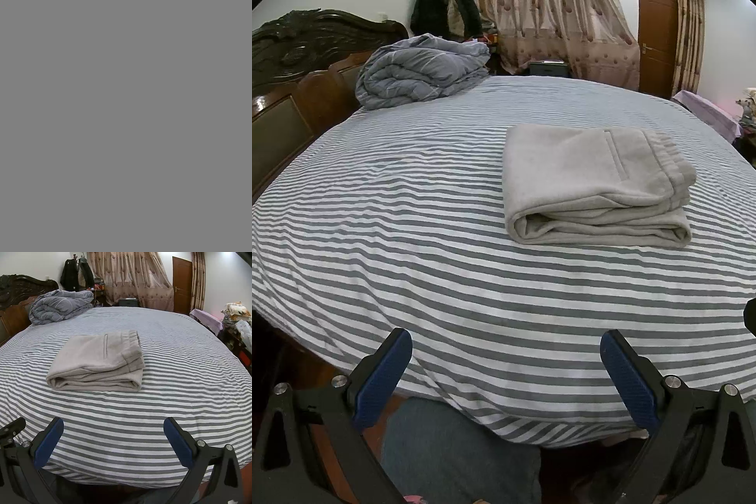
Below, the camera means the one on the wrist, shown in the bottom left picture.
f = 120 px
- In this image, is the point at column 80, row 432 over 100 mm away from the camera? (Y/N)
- Y.
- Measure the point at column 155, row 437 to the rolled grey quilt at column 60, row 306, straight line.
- 1090 mm.
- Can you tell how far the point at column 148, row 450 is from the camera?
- 191 mm.
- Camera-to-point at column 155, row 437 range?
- 207 mm.
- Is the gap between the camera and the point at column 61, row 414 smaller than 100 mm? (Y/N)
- N.
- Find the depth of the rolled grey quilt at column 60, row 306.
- 764 mm.
